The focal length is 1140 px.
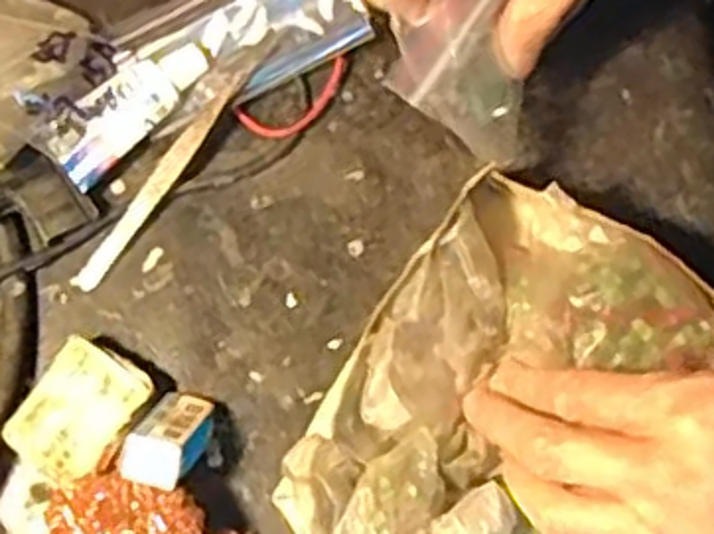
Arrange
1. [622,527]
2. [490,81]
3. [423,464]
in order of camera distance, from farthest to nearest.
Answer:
[490,81] → [423,464] → [622,527]

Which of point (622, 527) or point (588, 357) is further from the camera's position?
point (588, 357)

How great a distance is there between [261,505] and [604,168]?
21.6 cm

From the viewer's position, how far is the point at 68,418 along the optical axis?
0.461 m

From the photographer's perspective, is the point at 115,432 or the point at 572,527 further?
the point at 115,432

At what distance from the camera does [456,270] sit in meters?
0.471

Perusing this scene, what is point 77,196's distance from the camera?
490 mm

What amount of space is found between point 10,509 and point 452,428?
0.628 feet

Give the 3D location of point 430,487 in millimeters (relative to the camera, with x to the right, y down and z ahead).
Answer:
(28, 84, 432)

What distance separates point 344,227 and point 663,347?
14.6cm

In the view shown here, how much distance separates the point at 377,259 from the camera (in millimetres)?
507

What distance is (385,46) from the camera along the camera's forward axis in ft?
1.733

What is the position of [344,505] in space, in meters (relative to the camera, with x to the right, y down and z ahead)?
(-0.005, 0.090, 0.425)

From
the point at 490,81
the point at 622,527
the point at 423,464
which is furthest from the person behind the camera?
the point at 490,81

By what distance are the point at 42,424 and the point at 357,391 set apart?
13.1 cm

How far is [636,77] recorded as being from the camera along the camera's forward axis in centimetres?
53.4

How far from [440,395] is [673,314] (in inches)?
3.86

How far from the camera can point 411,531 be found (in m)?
0.420

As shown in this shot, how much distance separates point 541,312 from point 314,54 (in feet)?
0.517

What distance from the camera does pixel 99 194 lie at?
1.639 ft

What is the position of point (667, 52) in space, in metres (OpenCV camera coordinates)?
(0.143, -0.099, 0.537)

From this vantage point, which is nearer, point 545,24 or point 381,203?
point 545,24

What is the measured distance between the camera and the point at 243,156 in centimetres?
51.3
